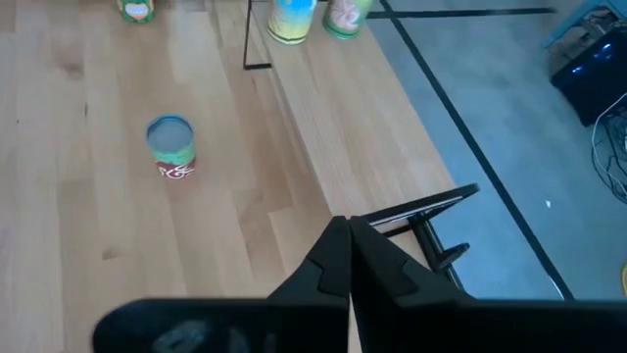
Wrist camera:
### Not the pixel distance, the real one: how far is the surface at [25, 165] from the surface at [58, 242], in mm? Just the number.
132

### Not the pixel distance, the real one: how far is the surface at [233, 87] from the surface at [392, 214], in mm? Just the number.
407

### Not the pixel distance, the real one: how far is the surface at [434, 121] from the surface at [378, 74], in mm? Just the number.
1606

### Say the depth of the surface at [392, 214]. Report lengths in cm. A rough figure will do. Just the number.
36

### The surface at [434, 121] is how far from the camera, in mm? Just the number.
1963

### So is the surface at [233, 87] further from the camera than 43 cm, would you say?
Yes

